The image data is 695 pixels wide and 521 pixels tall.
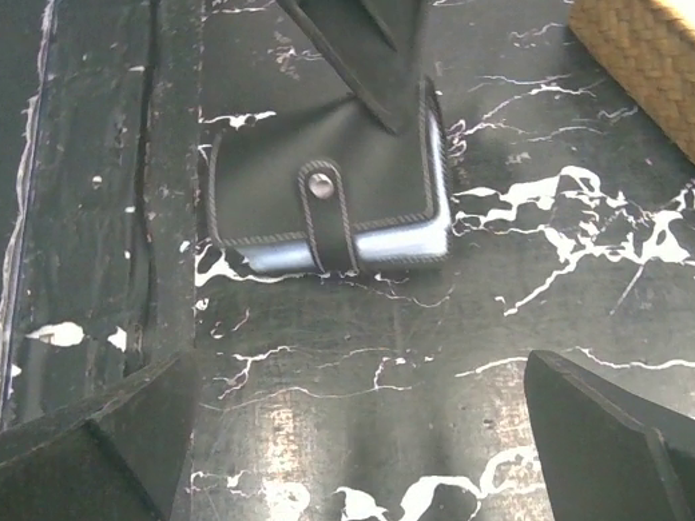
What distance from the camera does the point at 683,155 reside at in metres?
0.299

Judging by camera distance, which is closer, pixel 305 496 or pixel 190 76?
pixel 305 496

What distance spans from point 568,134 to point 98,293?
267mm

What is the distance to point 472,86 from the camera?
0.329 meters

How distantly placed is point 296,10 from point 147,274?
0.573 feet

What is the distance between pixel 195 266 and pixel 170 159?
0.072 meters

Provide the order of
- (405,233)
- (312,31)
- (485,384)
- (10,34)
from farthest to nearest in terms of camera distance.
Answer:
1. (10,34)
2. (485,384)
3. (405,233)
4. (312,31)

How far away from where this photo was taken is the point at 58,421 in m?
0.095

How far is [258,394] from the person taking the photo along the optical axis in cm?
28.2

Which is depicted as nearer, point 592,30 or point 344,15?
point 344,15

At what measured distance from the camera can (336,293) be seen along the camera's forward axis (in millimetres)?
296

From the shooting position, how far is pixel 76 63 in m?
0.370

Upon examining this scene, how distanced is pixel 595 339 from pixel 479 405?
0.065 m

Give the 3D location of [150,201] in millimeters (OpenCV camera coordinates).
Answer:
(-112, -33, 335)

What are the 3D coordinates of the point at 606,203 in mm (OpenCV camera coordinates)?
(133, -29, 295)

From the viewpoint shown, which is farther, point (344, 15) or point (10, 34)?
point (10, 34)

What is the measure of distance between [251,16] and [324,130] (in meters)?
0.145

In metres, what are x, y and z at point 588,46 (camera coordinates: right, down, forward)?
(0.133, -0.118, 0.318)

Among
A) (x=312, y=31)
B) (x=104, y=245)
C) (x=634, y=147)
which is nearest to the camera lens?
(x=312, y=31)

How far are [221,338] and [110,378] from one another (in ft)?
0.202

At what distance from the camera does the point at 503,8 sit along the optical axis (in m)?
0.345

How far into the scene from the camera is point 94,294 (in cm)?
31.5

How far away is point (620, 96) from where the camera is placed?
31.6 centimetres
